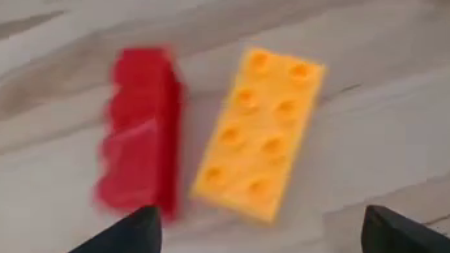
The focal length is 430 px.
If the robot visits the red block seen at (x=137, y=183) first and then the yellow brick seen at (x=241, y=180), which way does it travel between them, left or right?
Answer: right
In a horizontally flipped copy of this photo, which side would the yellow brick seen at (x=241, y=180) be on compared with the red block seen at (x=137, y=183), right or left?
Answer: left
